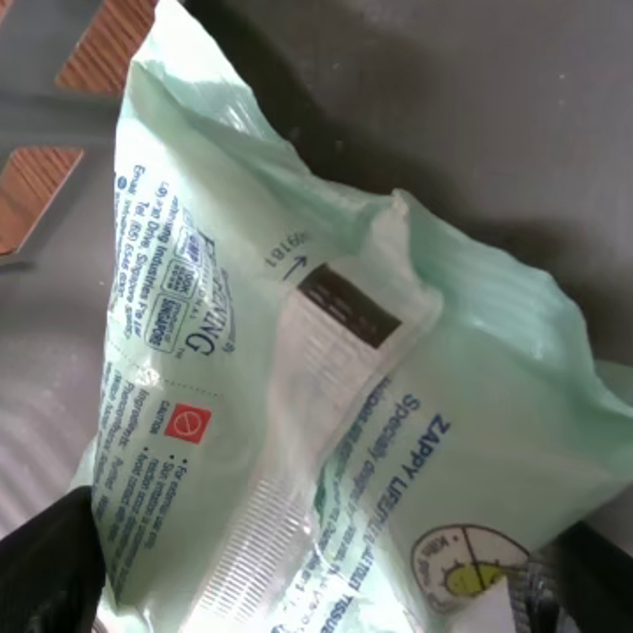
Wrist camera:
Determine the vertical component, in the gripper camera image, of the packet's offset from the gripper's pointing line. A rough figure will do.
3 cm up
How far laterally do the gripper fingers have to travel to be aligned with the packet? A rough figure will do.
1 cm to the right
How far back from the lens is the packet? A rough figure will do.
around 7 cm
